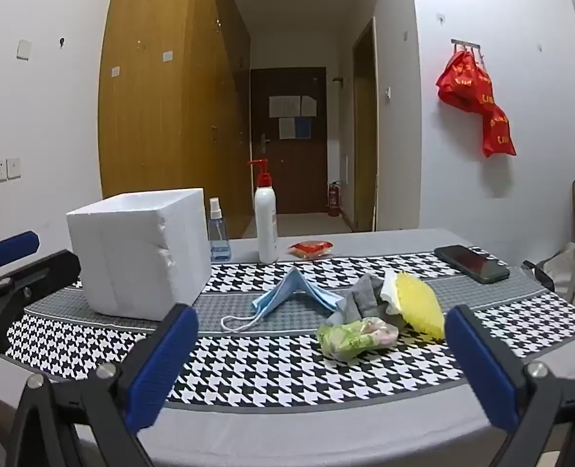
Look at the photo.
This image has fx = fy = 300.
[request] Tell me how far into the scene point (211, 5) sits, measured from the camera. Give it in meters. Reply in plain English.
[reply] Around 1.65 metres.
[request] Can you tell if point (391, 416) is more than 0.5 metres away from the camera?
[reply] No.
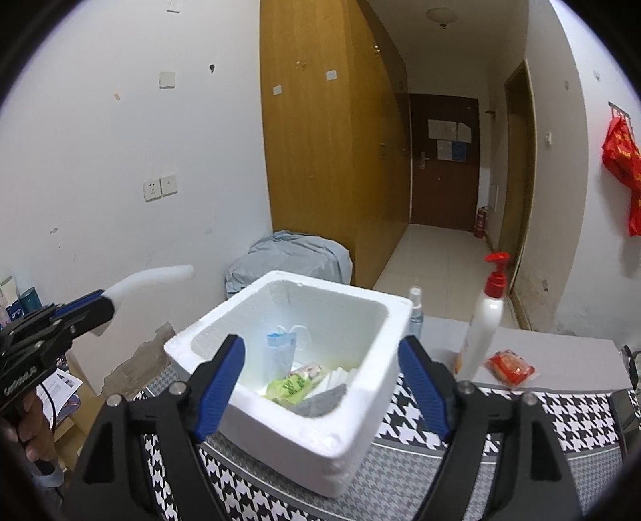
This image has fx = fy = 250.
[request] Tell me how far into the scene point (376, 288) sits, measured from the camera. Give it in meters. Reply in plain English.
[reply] Around 2.02 metres.
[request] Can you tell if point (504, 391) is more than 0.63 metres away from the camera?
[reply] No.
